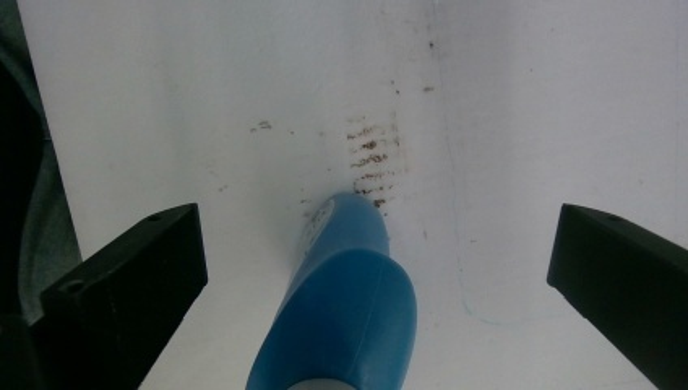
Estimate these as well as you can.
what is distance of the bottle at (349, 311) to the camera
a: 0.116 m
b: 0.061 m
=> a
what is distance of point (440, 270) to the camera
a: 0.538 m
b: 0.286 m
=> b
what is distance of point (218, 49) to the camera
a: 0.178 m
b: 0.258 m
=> b
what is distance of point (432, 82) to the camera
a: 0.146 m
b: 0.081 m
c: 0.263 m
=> c
